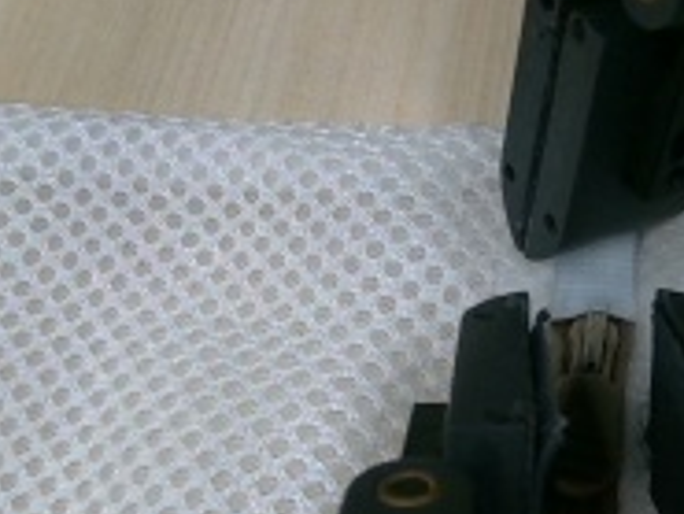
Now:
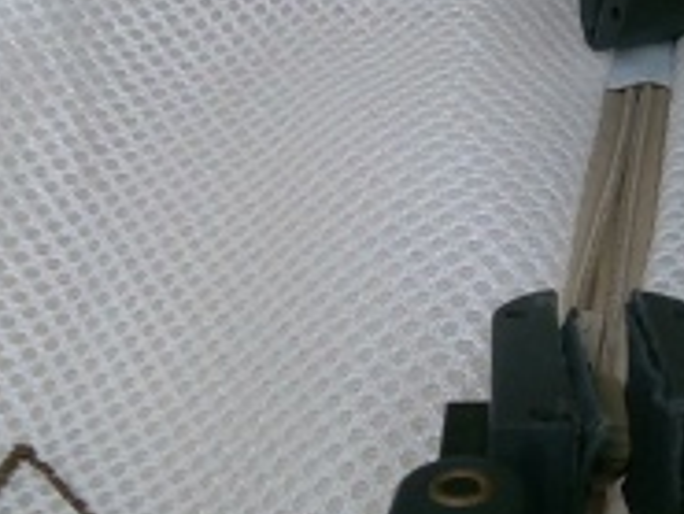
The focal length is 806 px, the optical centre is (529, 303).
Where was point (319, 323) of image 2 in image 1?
out of view
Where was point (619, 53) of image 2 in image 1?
[562, 261]
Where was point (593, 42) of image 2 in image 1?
[524, 249]
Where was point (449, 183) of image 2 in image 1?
[319, 485]
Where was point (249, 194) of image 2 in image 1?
[32, 508]
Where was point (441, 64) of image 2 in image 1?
[311, 288]
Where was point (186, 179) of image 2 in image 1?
out of view
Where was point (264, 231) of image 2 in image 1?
out of view
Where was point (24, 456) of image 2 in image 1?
out of view
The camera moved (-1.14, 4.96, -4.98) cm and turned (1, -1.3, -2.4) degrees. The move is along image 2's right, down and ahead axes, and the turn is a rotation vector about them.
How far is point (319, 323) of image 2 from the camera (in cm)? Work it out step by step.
Match in image 1: out of view, so can't triangulate
Depth ≈ 15.1 cm
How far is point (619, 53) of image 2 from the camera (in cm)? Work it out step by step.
Match in image 1: (562, 261)
Lens distortion: small
Without the rotation = (562, 261) rotated by (-1, 1.3, 2.4) degrees = (582, 277)
Disparity in y = 277 - 53 = 224 px
Pixels from centre = 277 - 303 = -26 px
Depth = (focal length * move down - pixels from centre * move ahead) / disparity = (806 * 4.96 - (-26) * (-4.98)) / 224 = (3997.76 - 129.48) / 224 = 3868.28 / 224 = 17.3 cm
